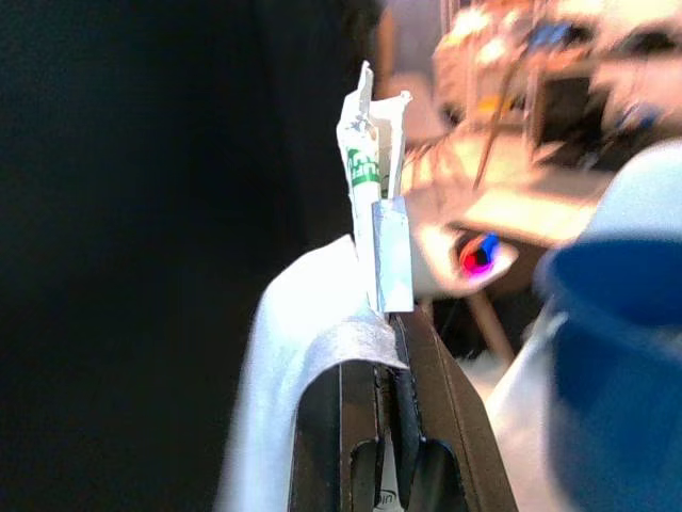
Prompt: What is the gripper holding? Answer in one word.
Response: Wrapper

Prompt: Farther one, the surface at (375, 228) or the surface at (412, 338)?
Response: The surface at (375, 228).

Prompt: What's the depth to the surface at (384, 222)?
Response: ~10.7 cm.

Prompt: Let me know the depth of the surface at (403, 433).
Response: ~6.9 cm.

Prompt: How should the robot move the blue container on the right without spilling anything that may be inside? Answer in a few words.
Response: Keep it upright and move slowly.

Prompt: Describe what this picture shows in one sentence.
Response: A dark gripper holds a torn white wrapper with green print, with a blue container on the right and a blurry, cluttered room behind.

